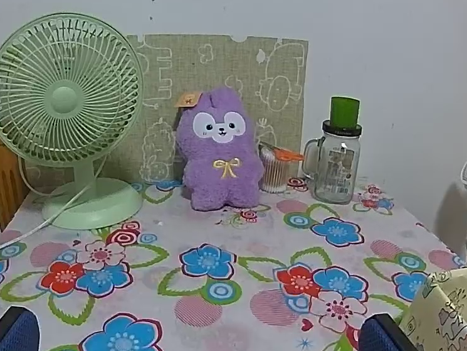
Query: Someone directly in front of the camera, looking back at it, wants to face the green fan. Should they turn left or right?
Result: right
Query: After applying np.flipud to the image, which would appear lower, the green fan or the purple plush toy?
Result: the green fan
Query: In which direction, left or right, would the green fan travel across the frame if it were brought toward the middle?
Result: right
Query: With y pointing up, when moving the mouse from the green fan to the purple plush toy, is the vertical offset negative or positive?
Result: negative
